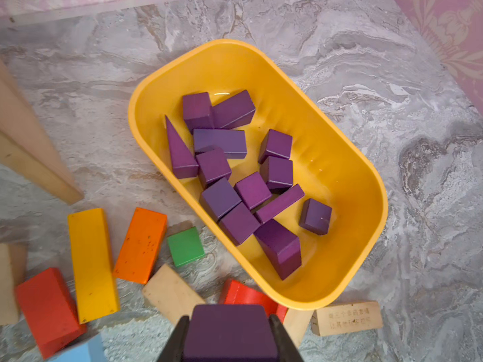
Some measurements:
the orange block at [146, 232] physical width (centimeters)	3.1
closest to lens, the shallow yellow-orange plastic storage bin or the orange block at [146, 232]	orange block
